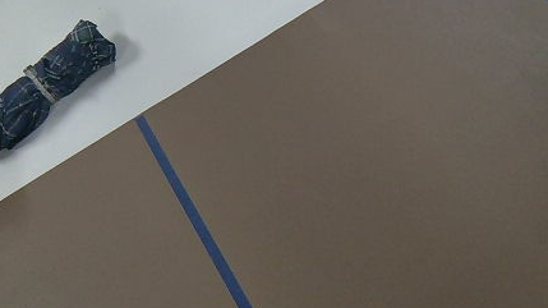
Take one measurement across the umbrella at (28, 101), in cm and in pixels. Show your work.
Real size: about 5.9 cm
Opposite edges: (12, 83), (44, 119)
Size in the image = sqrt((44 - 12)^2 + (119 - 83)^2) = 48 px
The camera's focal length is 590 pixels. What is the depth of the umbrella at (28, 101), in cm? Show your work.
Depth = focal length * real size / size in the image = 590 * 5.9 / 48 = 72.5 cm
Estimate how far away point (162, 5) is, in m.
0.820
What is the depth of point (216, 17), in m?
0.791
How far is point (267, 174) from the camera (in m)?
0.552
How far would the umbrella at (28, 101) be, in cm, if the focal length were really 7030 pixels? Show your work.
Depth = focal length * real size / size in the image = 7030 * 5.9 / 48 = 864.1 cm
